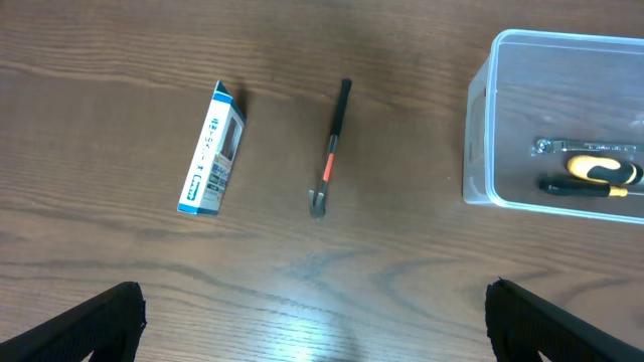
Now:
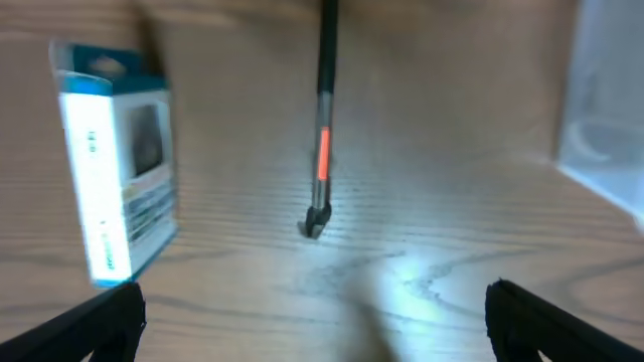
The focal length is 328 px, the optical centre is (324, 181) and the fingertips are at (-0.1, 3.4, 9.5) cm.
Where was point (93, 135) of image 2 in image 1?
[216, 121]
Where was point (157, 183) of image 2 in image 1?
[226, 168]
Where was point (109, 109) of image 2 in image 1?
[228, 111]
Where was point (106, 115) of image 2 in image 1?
[226, 113]
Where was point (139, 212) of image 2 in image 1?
[215, 174]
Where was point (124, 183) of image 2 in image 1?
[218, 151]
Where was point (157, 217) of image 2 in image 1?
[218, 188]
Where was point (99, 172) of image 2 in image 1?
[211, 140]
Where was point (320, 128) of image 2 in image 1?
[328, 154]
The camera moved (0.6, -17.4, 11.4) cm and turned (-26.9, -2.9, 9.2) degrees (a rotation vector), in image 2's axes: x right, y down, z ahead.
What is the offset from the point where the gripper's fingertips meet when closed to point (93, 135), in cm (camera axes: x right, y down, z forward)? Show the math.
Match in image 1: (216, 121)
Lens distortion: small
With the camera's turn undone = (216, 121) rotated by (26.9, 2.9, -9.2) degrees = (189, -42)
Parallax in y = -42 - 135 = -177 px
Pixels from centre = -42 - 181 = -223 px
Depth = (focal length * move down - pixels from centre * move ahead) / parallax = (328 * (-17.4) - (-223) * 11.4) / (-177) = (-5707.2 - (-2542.2)) / (-177) = -3165 / (-177) = 17.9 cm
Right of the camera ~ -12.8 cm
Down from the camera ~ -2.6 cm
Offset = (right, down, depth) - fingertips = (-12.8, -2.6, 17.9) - (-0.1, 3.4, 9.5) = (-12.7, -6.0, 8.4) cm
Between the fingers? no
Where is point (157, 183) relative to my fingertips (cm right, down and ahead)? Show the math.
Match in image 1: (226, 168)
Lens distortion: small
With the camera's turn undone = (226, 168) rotated by (26.9, 2.9, -9.2) degrees = (218, 18)
Parallax in y = 18 - 183 = -165 px
Pixels from centre = 18 - 181 = -163 px
Depth = (focal length * move down - pixels from centre * move ahead) / parallax = (328 * (-17.4) - (-163) * 11.4) / (-165) = (-5707.2 - (-1858.2)) / (-165) = -3849 / (-165) = 23.3 cm
Right of the camera = (x - centre x) * depth / focal length = (157 - 324) * 23.3 / 328 = -11.9 cm
Down from the camera = (y - centre y) * depth / focal length = (183 - 181) * 23.3 / 328 = 0.1 cm
Offset = (right, down, depth) - fingertips = (-11.9, 0.1, 23.3) - (-0.1, 3.4, 9.5) = (-11.8, -3.3, 13.8) cm
Between the fingers? no
